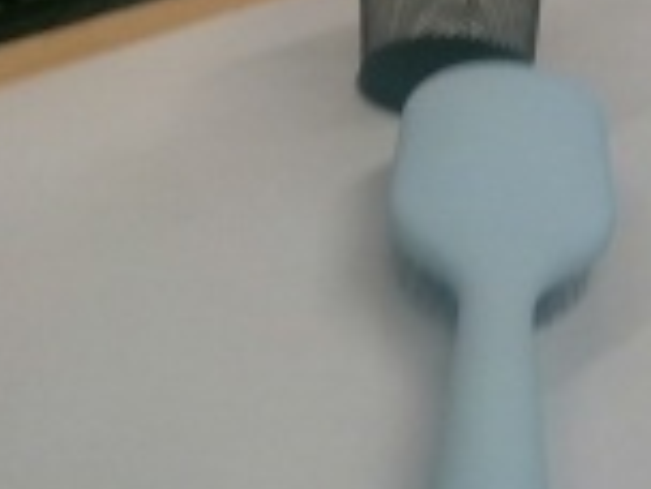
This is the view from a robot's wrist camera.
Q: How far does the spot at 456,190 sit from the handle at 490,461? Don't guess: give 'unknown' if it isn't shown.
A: Approx. 4.0 in
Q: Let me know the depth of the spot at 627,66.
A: Approx. 17.7 in
